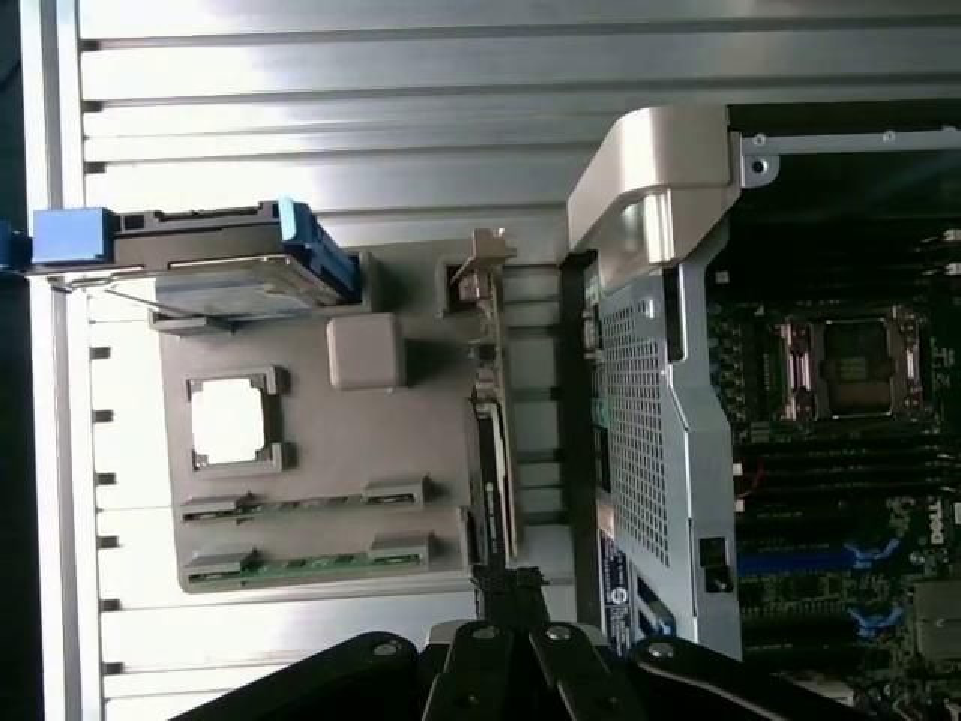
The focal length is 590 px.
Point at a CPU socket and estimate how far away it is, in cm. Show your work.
Pixel: (852, 367)
Edges: (786, 368), (919, 360)
Span in the image = √((919 - 786)² + (368 - 360)²) = 133 px
Real span ≈ 8.5 cm
Depth = focal length · real span / span in the image = 590 · 8.5 / 133 = 37.7 cm
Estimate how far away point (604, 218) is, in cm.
26.1
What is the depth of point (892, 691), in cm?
36.4
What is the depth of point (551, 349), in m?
0.381
